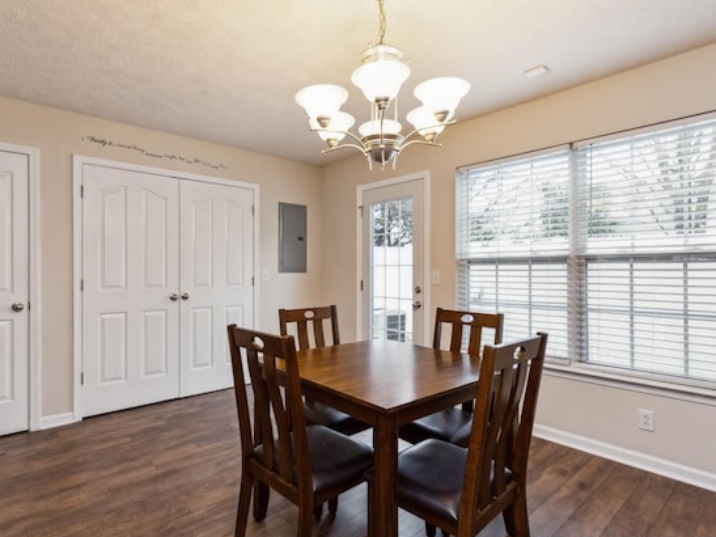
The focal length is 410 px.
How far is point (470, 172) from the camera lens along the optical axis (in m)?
3.41

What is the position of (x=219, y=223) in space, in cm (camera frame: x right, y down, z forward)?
(-136, -44, 396)

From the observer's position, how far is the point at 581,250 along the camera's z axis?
9.27ft

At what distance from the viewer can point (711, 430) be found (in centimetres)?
233

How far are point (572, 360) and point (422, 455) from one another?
1730mm

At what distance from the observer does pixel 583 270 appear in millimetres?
2835

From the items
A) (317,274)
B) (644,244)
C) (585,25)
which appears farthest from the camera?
(317,274)

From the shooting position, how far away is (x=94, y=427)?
3011 millimetres

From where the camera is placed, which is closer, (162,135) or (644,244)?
(644,244)

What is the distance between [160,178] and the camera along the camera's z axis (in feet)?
11.7

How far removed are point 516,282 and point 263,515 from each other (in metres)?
2.31

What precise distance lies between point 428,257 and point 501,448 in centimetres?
234

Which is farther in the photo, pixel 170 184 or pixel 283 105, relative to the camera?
pixel 170 184

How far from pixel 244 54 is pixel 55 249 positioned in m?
2.10

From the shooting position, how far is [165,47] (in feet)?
7.35

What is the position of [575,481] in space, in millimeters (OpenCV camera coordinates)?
(1213, 1192, 2355)

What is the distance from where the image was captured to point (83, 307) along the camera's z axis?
3.17m

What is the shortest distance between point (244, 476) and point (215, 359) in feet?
7.95

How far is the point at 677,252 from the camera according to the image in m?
2.44

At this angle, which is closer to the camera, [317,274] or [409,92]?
[409,92]

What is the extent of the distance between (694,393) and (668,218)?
3.28ft

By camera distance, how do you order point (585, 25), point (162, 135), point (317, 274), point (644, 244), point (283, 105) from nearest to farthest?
point (585, 25), point (644, 244), point (283, 105), point (162, 135), point (317, 274)

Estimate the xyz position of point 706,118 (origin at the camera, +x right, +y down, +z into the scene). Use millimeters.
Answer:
(1912, -825, 2357)
